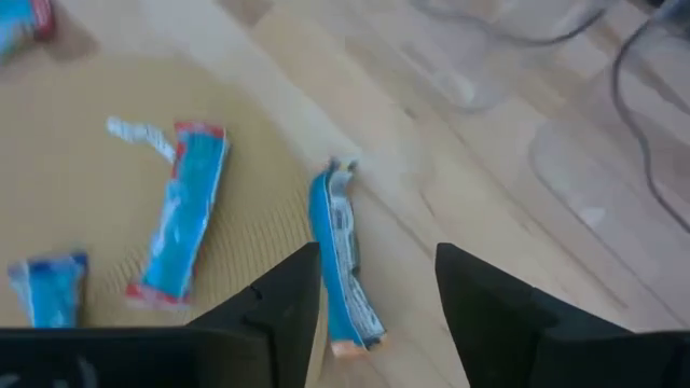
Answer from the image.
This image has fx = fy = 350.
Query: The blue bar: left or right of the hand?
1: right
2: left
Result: 2
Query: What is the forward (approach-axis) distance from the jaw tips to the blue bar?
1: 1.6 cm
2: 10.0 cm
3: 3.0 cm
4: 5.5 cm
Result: 2
